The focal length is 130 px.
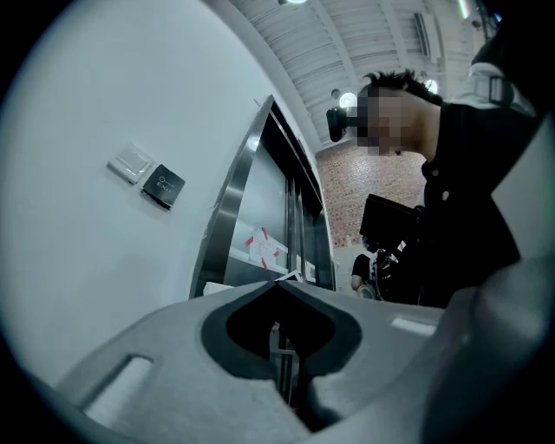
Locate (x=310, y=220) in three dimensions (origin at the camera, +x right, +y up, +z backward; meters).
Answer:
(0.555, -0.033, -2.227)

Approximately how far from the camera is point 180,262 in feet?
0.89

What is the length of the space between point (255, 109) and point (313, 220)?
6.528 feet

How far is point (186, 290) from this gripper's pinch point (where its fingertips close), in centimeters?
30.1

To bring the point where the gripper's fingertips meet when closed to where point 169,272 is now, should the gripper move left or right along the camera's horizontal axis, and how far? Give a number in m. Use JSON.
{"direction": "left", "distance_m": 0.259}

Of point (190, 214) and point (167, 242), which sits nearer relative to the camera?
point (167, 242)

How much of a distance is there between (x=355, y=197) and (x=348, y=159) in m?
1.51

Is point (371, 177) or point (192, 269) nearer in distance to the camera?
point (192, 269)

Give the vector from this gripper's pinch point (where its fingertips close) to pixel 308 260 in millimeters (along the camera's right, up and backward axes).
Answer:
(394, -502, -1554)

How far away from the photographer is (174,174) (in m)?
0.29

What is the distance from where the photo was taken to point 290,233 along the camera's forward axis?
50.79 inches

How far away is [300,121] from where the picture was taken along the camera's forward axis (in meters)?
3.56

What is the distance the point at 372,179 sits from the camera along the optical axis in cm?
274.3

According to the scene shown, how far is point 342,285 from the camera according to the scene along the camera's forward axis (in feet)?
5.75

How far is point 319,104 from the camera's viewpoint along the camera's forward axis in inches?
133.14

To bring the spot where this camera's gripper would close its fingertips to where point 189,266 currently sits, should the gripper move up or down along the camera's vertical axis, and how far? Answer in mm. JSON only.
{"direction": "down", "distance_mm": 69}

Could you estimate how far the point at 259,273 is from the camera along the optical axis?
2.596 ft

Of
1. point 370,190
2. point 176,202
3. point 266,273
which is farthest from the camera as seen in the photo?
point 370,190

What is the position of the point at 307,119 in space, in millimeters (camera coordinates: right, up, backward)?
(947, 3208, -3564)

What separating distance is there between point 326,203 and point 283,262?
245.4 centimetres

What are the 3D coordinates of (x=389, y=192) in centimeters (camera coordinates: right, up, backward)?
(247.6, 57.3, -235.5)

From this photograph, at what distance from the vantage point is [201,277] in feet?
0.89

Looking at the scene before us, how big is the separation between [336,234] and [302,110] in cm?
377.1

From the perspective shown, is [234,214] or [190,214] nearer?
[190,214]

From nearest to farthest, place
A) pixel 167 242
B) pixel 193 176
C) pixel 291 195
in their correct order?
pixel 167 242 → pixel 193 176 → pixel 291 195

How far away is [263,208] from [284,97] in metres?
3.85

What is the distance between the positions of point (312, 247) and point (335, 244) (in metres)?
0.80
